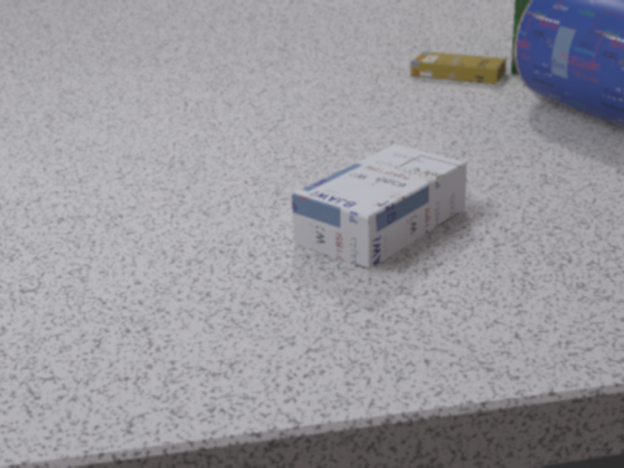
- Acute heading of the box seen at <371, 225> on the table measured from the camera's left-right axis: 49 deg
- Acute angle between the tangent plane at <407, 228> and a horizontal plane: 90 deg
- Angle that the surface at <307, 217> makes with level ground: 90 deg
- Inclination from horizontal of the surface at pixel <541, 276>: 0 deg
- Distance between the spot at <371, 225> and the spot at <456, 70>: 10.6 inches
